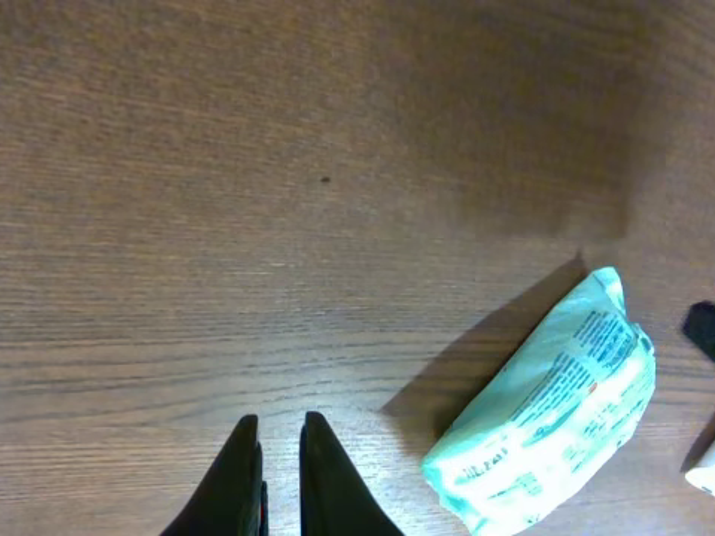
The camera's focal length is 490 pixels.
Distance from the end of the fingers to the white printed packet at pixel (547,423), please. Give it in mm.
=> 170 millimetres.
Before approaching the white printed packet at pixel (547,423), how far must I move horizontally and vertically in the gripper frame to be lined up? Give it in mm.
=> Right: 117 millimetres, down: 83 millimetres.
